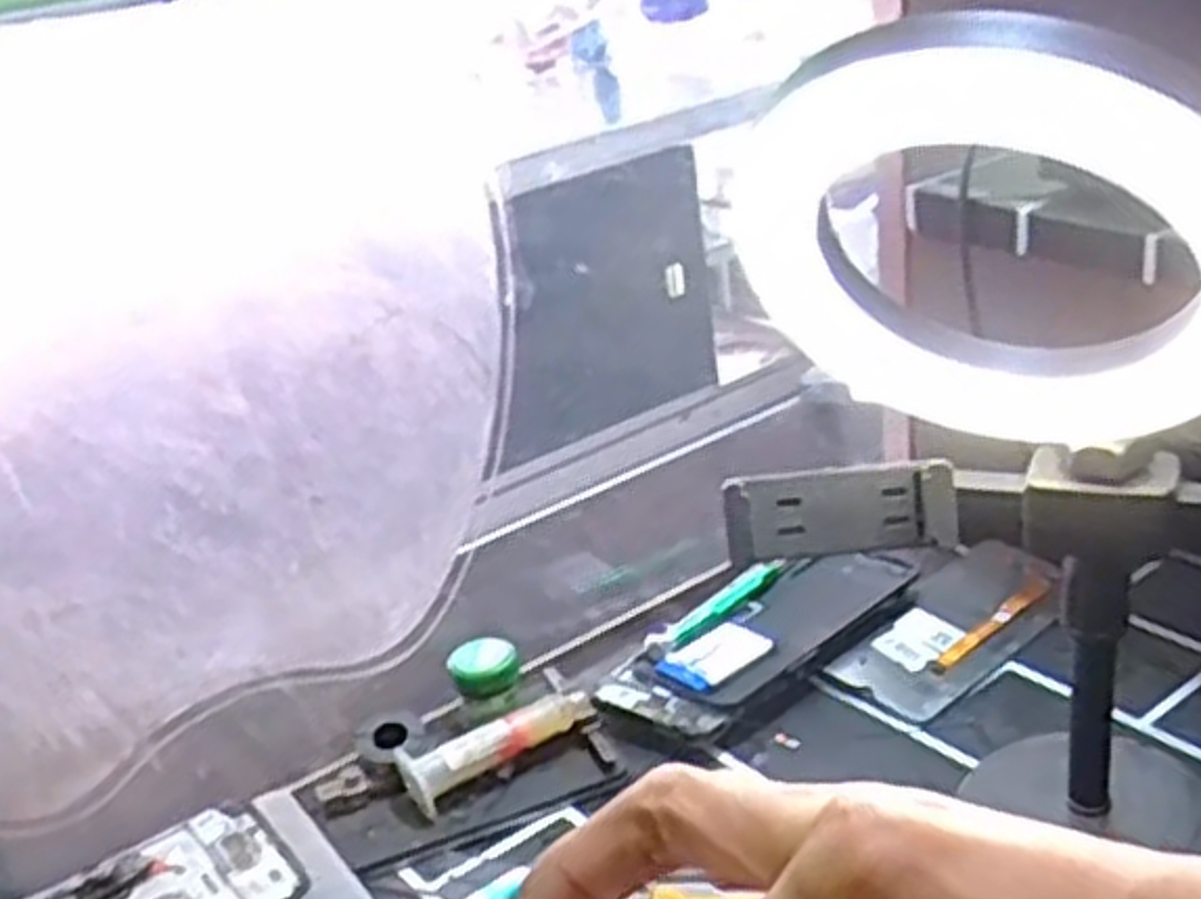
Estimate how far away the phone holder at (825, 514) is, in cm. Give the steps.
Edges: (724, 523), (957, 502)
Physical span parallel to the image plane ~ 7.9 cm
Span in the image = sqrt((957 - 724)**2 + (523 - 502)**2) = 234 px
Focal length ~ 1370 px
Depth = focal length * physical span / span in the image = 1370 * 7.9 / 234 = 46.3 cm
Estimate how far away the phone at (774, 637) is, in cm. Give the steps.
Edges: (638, 722), (911, 564)
Physical span parallel to the image plane ~ 15.5 cm
Span in the image = sqrt((911 - 638)**2 + (722 - 564)**2) = 315 px
Depth = focal length * physical span / span in the image = 1370 * 15.5 / 315 = 67.4 cm
